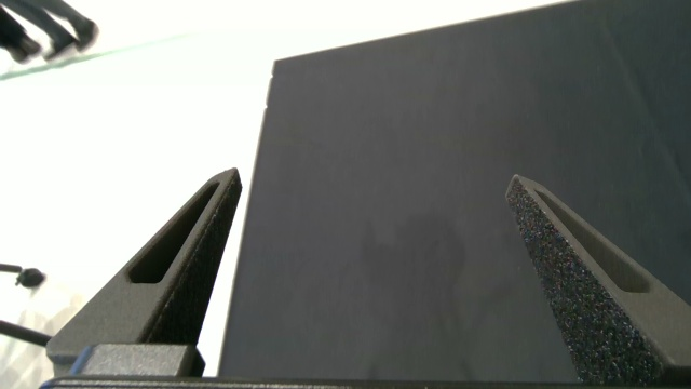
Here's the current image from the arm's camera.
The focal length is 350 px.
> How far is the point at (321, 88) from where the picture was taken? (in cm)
Its depth is about 66.2 centimeters.
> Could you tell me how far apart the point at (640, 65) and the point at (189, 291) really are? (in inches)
approx 26.8 inches
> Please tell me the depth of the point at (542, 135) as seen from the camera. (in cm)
The point at (542, 135) sits about 50.1 centimeters away.
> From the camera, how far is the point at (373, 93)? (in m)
Its depth is about 0.620 meters.
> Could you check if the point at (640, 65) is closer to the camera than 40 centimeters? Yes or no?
no
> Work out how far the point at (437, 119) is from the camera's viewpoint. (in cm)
That's 55.9 centimeters.
